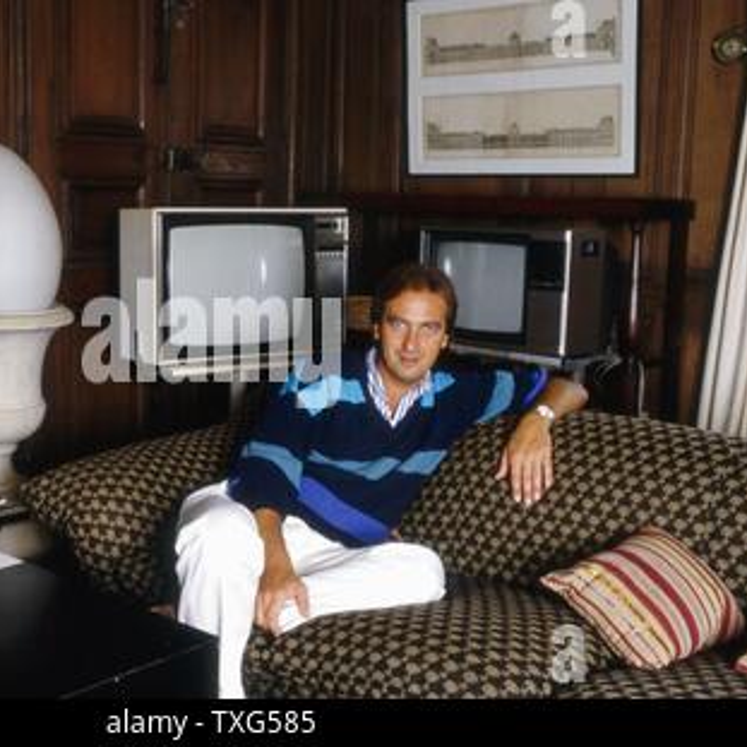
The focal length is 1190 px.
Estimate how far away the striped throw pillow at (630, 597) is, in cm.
191.5
